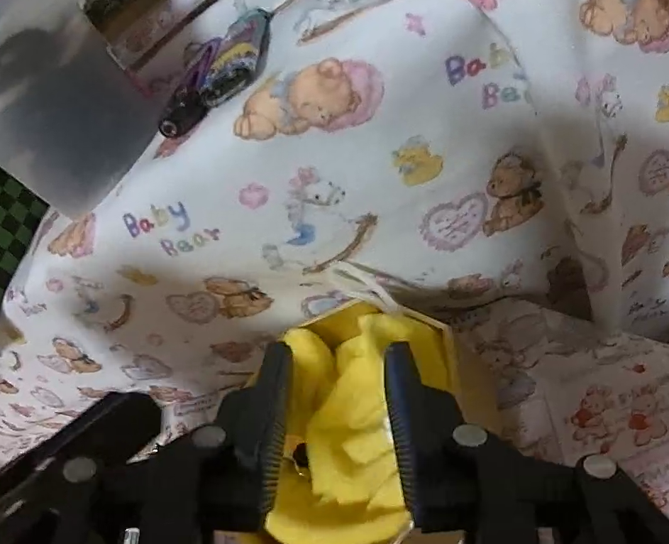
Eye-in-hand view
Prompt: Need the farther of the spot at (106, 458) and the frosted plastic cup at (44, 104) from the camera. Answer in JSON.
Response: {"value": "frosted plastic cup at (44, 104)"}

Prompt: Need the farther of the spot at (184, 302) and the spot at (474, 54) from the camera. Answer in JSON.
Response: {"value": "spot at (184, 302)"}

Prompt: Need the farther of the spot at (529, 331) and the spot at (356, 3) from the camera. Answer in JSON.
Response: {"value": "spot at (529, 331)"}

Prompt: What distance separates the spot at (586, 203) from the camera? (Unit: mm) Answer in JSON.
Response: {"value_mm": 130}

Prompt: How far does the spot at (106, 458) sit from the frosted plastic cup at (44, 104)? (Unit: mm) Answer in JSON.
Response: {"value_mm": 142}

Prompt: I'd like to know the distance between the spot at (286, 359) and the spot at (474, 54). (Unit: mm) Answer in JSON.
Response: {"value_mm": 103}

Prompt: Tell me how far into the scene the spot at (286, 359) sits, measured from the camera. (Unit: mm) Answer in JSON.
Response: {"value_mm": 113}

